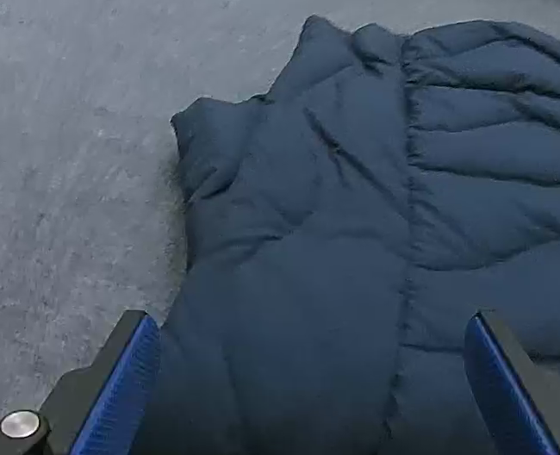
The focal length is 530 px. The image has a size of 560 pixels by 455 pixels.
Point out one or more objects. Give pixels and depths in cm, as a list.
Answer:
- navy puffer jacket (526, 209): 22.0 cm

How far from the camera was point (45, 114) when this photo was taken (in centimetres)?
33.1

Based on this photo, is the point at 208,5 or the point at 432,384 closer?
the point at 432,384

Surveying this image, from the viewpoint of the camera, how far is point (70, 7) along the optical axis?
43.2cm

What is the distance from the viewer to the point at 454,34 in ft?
1.124

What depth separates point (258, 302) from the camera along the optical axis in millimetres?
185

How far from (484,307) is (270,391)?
84 mm

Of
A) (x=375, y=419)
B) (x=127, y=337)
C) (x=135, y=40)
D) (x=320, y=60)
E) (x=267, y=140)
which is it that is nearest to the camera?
(x=127, y=337)

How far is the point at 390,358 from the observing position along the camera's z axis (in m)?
0.172

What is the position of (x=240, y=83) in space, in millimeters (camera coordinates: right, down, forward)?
(-29, -105, 377)

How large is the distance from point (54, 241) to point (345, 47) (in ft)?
0.722

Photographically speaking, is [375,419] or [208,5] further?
[208,5]

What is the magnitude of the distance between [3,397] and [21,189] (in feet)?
0.422

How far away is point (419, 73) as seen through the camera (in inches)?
12.39

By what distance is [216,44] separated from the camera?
41.0cm

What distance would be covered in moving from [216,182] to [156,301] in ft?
0.224

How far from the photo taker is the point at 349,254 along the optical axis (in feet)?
0.661

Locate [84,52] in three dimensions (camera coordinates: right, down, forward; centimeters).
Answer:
(-15.5, -13.4, 38.3)
